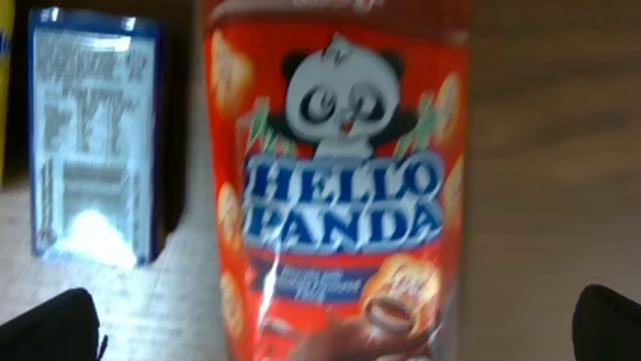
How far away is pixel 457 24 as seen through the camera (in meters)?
0.130

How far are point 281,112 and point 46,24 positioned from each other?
7.5 cm

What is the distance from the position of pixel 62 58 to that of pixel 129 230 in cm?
5.5

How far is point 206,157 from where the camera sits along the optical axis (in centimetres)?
17.4

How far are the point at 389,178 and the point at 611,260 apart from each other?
0.122 metres

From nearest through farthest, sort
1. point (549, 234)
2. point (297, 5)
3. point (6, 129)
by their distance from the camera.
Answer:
point (297, 5) → point (6, 129) → point (549, 234)

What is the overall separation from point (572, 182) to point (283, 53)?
0.415 ft

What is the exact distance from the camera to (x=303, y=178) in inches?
5.06

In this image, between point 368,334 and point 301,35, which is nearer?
point 301,35

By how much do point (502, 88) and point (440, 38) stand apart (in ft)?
0.193

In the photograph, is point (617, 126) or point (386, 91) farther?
point (617, 126)

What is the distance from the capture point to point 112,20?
5.47 inches

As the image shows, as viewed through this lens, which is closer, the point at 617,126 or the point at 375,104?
the point at 375,104

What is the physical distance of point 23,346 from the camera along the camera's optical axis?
0.077 m

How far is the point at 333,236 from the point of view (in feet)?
0.437

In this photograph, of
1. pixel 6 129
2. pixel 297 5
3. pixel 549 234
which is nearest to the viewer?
pixel 297 5

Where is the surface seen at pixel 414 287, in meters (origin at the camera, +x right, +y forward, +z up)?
(0.027, 0.141, -0.030)

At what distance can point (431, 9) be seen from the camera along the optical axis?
0.124 meters

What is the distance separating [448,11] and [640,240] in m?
0.134

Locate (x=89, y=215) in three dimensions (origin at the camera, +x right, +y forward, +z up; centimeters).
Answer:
(-7.1, 15.3, -1.1)

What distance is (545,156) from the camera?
0.596 feet

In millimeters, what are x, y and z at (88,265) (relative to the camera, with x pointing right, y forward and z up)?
(-84, 182, -31)

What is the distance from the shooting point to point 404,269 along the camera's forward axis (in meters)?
0.139
